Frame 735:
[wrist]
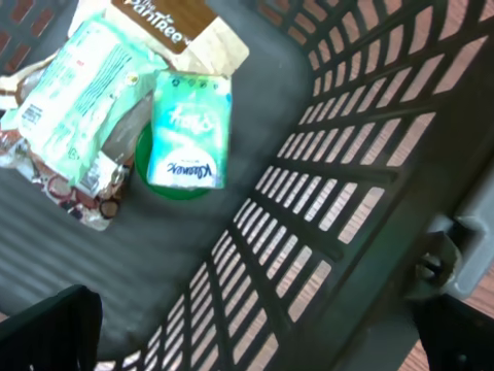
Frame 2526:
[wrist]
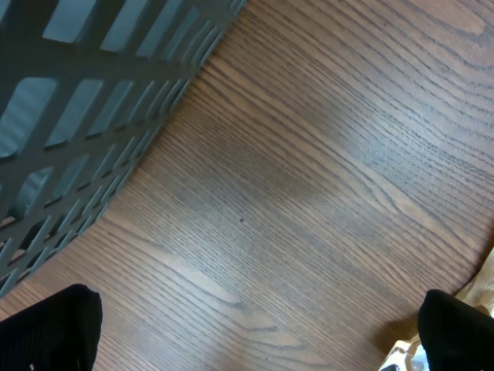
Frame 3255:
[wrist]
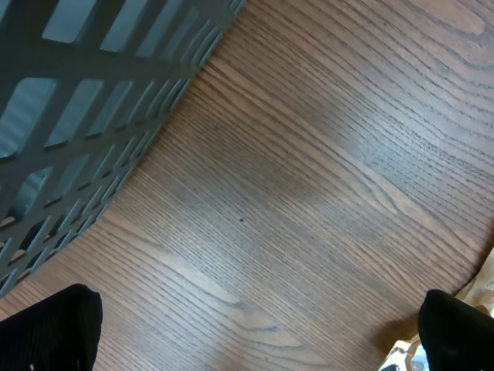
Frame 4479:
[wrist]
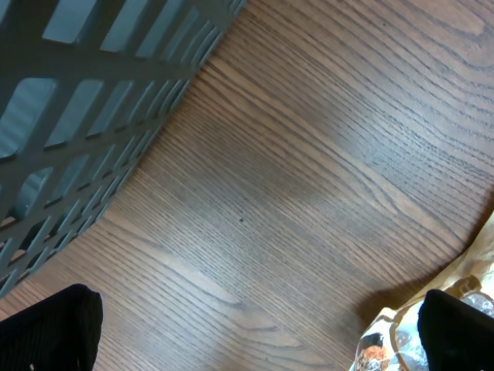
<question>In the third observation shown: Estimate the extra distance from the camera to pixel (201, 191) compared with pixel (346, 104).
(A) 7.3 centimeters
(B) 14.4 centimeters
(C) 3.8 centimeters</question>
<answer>(C) 3.8 centimeters</answer>
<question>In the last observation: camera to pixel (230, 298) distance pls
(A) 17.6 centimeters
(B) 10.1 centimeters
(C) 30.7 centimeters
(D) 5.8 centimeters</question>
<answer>(C) 30.7 centimeters</answer>
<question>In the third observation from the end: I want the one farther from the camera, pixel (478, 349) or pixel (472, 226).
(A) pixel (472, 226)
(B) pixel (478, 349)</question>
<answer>(A) pixel (472, 226)</answer>
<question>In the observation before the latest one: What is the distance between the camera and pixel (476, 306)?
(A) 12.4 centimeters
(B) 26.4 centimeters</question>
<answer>(B) 26.4 centimeters</answer>
